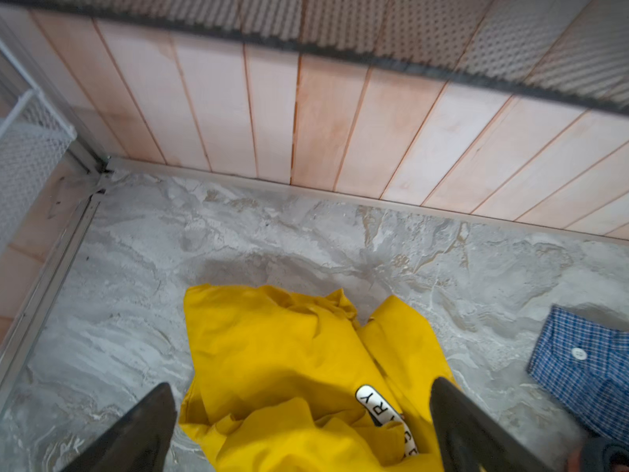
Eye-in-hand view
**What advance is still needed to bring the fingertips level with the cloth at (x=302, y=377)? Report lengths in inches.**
Roughly 3.8 in.

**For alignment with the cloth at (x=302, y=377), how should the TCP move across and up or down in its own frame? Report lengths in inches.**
Right 0.1 in, down 4.5 in.

